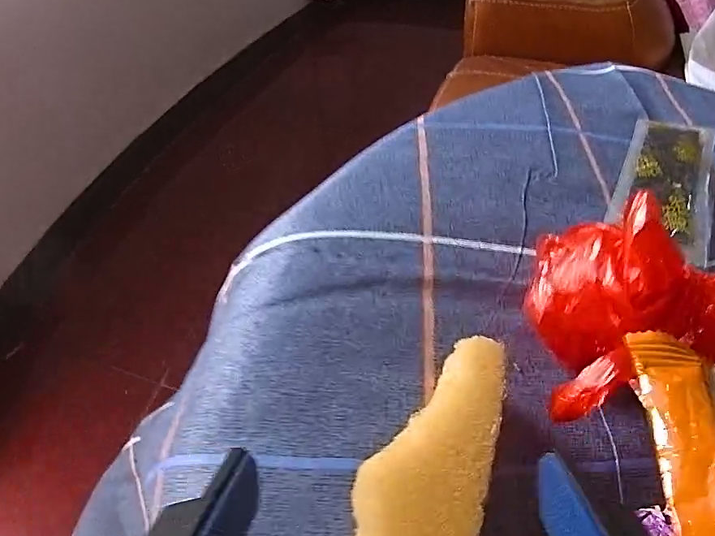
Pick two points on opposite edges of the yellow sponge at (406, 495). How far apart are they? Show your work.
Physical span ≈ 3.1 cm
Edge pixels: (352, 486), (485, 508)
Span in pixels = √((485 − 352)² + (508 − 486)²) = 135 px
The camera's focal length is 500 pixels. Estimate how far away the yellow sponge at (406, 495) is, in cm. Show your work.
Distance from the camera = focal length × physical span ÷ span in pixels = 500 × 3.1 ÷ 135 = 11.5 cm
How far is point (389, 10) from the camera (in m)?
2.104
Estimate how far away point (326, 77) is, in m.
1.648
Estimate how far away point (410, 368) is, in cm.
16.2
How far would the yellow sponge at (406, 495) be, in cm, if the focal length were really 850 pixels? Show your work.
Distance from the camera = focal length × physical span ÷ span in pixels = 850 × 3.1 ÷ 135 = 19.5 cm
